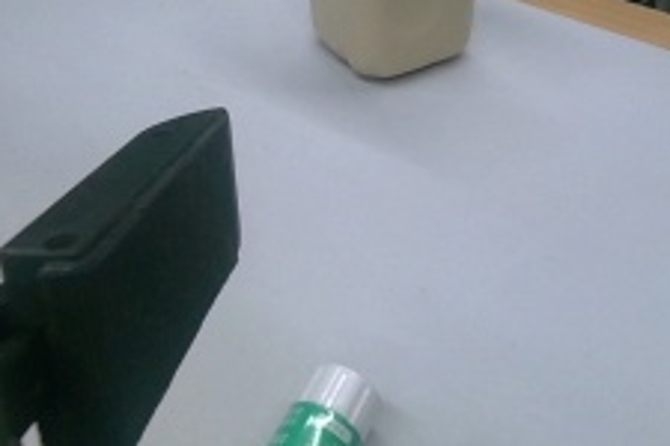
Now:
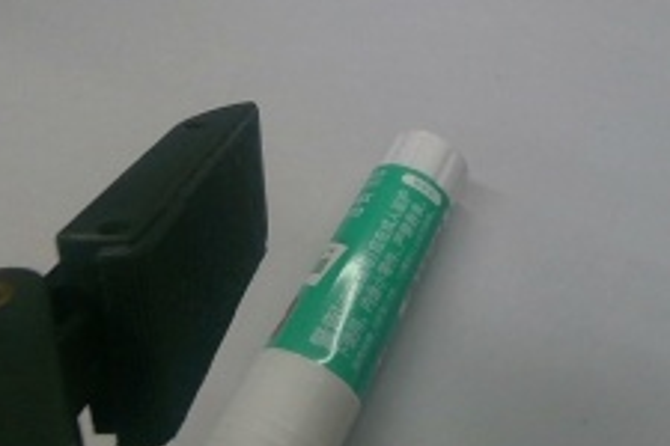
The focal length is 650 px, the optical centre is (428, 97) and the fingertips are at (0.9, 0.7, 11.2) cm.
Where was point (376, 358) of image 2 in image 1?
out of view
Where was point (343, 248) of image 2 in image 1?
out of view
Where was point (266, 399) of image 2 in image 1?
out of view
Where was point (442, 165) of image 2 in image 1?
[355, 401]
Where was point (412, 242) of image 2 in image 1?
out of view
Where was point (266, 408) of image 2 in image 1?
out of view
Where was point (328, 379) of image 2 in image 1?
out of view
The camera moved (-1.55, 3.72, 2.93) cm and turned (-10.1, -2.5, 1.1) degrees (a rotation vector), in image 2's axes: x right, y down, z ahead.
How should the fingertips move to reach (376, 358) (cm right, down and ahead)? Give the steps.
Match in image 1: out of view, so can't triangulate
Estimated depth ≈ 14.4 cm
Right of the camera = (x - centre x) × depth / focal length = (376 - 428) × 14.4 / 650 = -1.2 cm
Down from the camera = (y - centre y) × depth / focal length = (358 - 97) × 14.4 / 650 = 5.8 cm
From the fingertips = (right, down, depth) - fingertips = (-1.2, 5.8, 14.4) - (0.9, 0.7, 11.2) = (-2.1, 5.1, 3.2) cm
Between the fingers? no
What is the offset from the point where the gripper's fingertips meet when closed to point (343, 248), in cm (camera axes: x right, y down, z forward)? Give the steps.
Match in image 1: out of view, so can't triangulate
Estimated depth ≈ 15.5 cm
Right of the camera = (x - centre x) × depth / focal length = (343 - 428) × 15.5 / 650 = -2.0 cm
Down from the camera = (y - centre y) × depth / focal length = (248 - 97) × 15.5 / 650 = 3.6 cm
From the fingertips = (right, down, depth) - fingertips = (-2.0, 3.6, 15.5) - (0.9, 0.7, 11.2) = (-2.9, 2.9, 4.3) cm
Between the fingers? no
